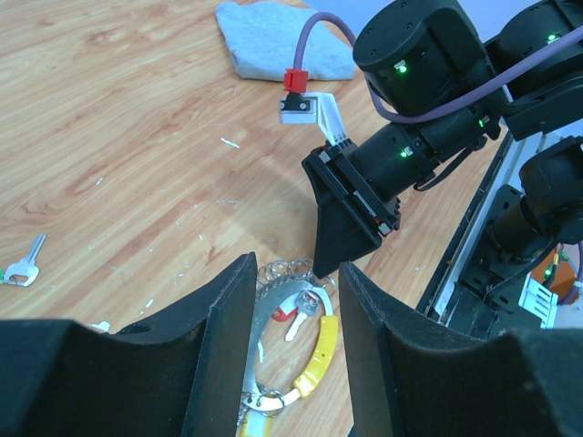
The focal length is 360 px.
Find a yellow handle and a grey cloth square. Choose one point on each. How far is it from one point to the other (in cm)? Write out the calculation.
Yellow handle: at (316, 368), depth ≈ 32.2 cm
Grey cloth square: at (261, 31), depth ≈ 55.5 cm
Offset in the image plane ≈ 43.8 cm
Depth offset = 55.5 - 32.2 = 23.3 cm
Distance = √(offset in the image plane² + depth offset²) = √(43.8² + 23.3²) = 49.6 cm
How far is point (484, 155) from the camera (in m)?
0.55
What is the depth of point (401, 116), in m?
0.27
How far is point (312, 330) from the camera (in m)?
0.35
